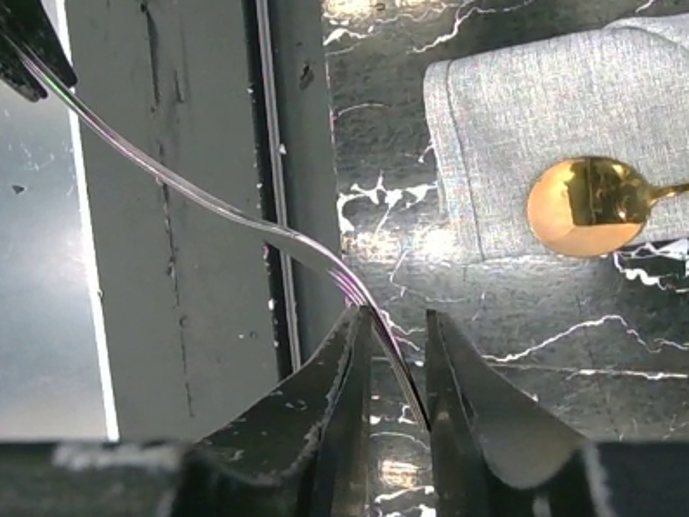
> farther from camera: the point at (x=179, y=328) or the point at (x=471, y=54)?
The point at (x=179, y=328)
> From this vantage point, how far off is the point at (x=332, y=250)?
About 34.7 centimetres
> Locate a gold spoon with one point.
(x=589, y=207)
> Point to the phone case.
No phone case in this image
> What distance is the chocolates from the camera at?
Not in view
